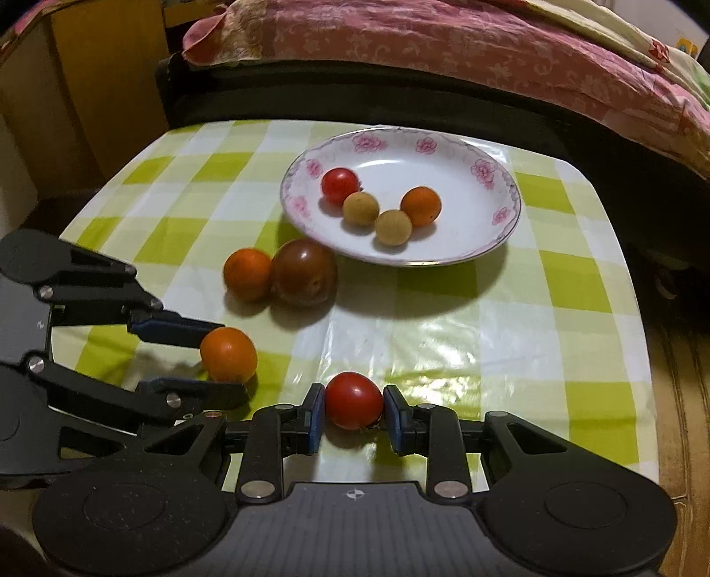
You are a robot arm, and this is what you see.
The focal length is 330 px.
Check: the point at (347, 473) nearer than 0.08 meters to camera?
No
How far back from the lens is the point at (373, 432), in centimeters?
15.8 centimeters, roughly.
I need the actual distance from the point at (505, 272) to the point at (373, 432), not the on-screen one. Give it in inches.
About 5.6 inches.
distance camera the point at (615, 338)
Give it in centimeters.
About 17.8 centimeters from the camera.
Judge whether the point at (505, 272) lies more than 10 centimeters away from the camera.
Yes
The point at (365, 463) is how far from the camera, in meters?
Depth: 0.150 meters.
